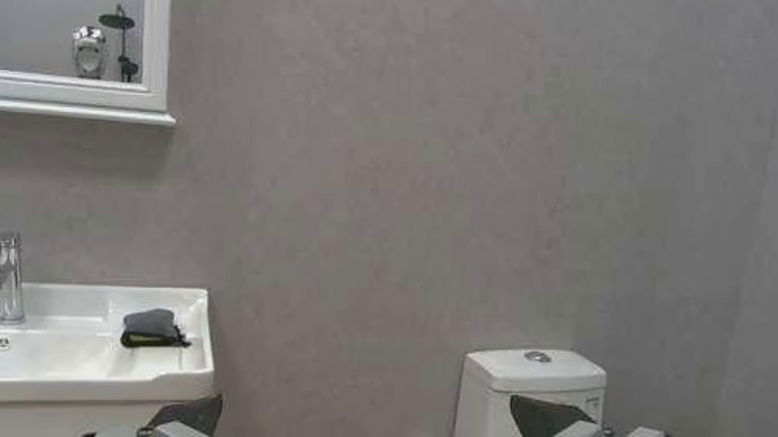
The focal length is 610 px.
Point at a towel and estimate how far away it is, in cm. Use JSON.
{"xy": [153, 328], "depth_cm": 99.9}
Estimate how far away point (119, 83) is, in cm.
103.1
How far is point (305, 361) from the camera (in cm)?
124.0
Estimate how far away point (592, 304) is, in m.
1.32
